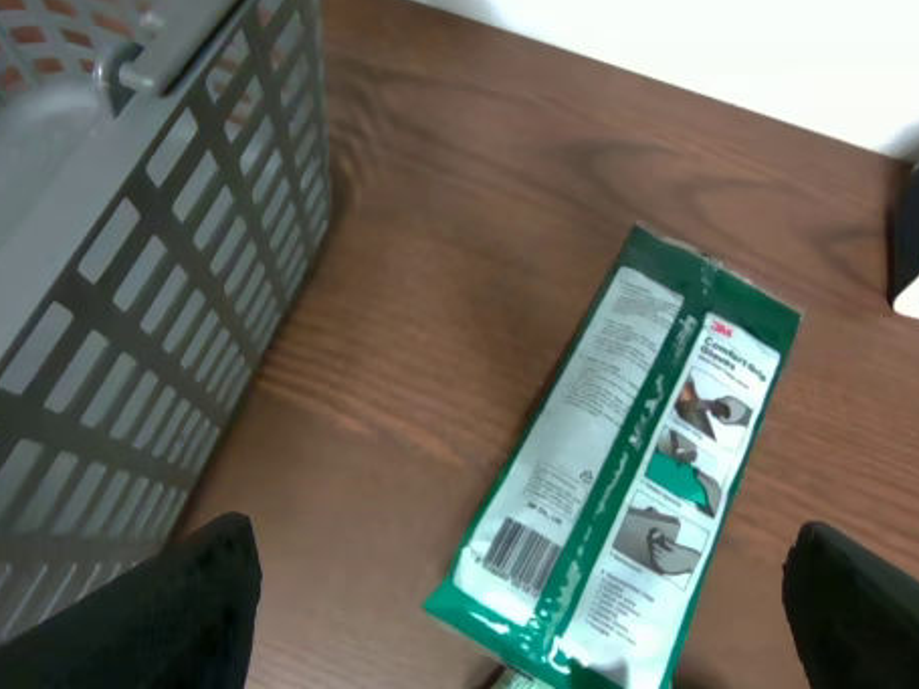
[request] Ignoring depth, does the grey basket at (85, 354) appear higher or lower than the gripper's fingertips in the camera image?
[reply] Higher.
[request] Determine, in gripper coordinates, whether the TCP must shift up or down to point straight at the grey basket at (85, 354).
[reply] Down.
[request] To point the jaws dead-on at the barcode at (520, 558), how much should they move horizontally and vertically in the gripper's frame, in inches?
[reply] Left by 0.2 inches, down by 8.0 inches.
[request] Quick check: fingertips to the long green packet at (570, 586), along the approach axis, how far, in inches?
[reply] About 7.5 inches.
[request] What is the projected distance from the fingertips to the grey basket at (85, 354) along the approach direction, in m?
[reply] About 0.104 meters.
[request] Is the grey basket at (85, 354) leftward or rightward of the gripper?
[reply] Left.
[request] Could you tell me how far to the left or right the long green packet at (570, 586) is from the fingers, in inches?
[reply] Right by 0.9 inches.
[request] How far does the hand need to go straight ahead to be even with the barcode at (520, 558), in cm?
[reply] About 19.9 centimeters.
